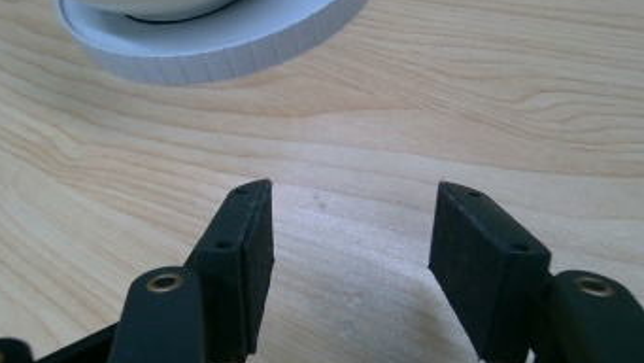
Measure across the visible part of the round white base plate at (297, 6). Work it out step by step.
Physical size ≈ 12.4 cm
Edge pixels: (83, 45), (355, 14)
Size in the image = √((355 − 83)² + (45 − 14)²) = 274 px
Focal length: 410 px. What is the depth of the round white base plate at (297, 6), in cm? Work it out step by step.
Depth = focal length × physical size ÷ size in the image = 410 × 12.4 ÷ 274 = 18.6 cm
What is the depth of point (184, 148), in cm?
16.1
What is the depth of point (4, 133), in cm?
17.9
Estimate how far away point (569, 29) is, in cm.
17.1
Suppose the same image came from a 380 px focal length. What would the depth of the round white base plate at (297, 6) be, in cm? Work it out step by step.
Depth = focal length × physical size ÷ size in the image = 380 × 12.4 ÷ 274 = 17.2 cm
